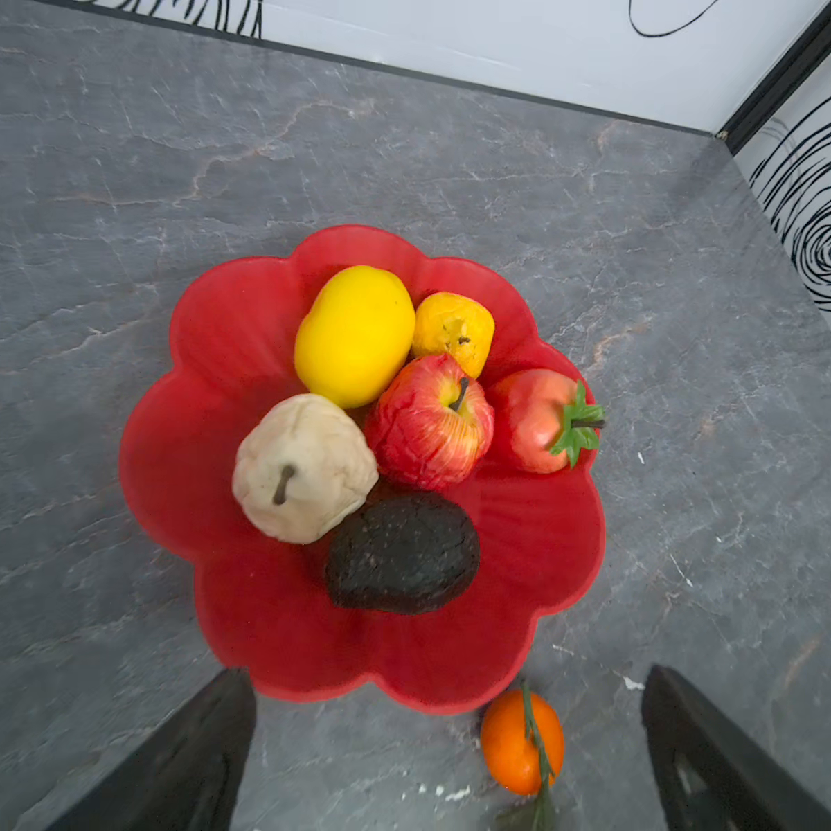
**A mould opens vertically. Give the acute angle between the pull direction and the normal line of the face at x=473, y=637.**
around 42°

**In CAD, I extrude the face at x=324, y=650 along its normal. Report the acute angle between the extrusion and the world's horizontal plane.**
around 43°

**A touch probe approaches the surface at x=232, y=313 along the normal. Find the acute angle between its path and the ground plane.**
around 58°

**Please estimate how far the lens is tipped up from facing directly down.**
around 29°

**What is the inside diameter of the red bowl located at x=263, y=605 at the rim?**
around 23.3 centimetres

